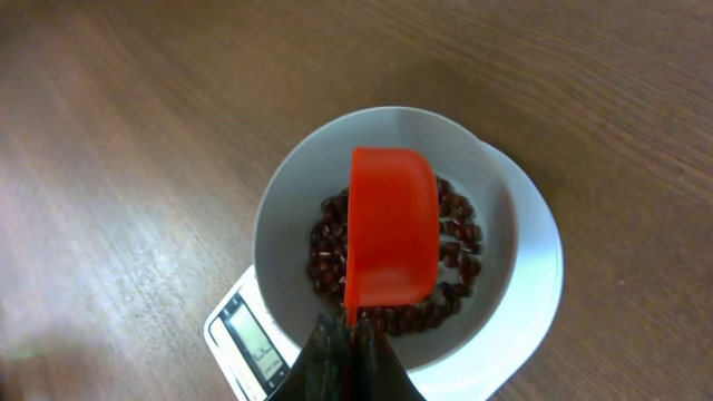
Input: how far away is the orange-red scoop at (389, 227) from the camera in this shot
Output: 10 cm.
Input: Determine whether the spot at (30, 233) is positioned farther from the camera than the beans at (330, 247). (yes/no)
Output: Yes.
Input: Which is nearer in depth, the spot at (331, 75) or the spot at (640, 351)?
Output: The spot at (640, 351).
Input: Find out if the spot at (410, 322) is farther than 30 cm from the camera
(yes/no)
Output: No.
Input: Is it more than 40 cm from the camera to the spot at (559, 29)? (yes/no)
Output: No.
